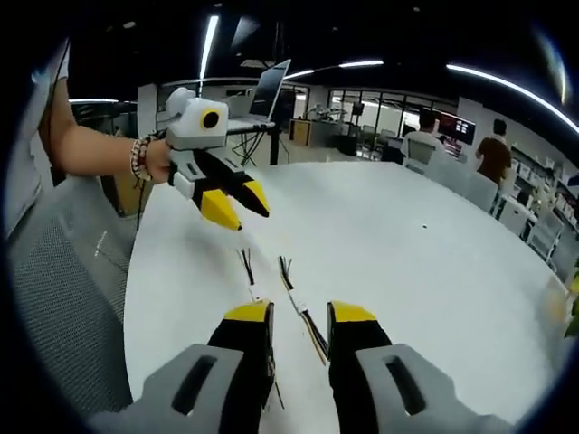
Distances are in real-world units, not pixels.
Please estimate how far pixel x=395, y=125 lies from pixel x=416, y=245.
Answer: About 534 cm
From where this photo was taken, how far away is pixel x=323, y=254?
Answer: About 29 cm
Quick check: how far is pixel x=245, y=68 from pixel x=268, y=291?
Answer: About 607 cm
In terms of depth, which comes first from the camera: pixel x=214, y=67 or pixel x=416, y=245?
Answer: Pixel x=416, y=245
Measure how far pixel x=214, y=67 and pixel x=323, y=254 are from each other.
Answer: About 602 cm
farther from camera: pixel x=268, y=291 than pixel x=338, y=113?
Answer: No
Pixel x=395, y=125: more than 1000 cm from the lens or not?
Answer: No
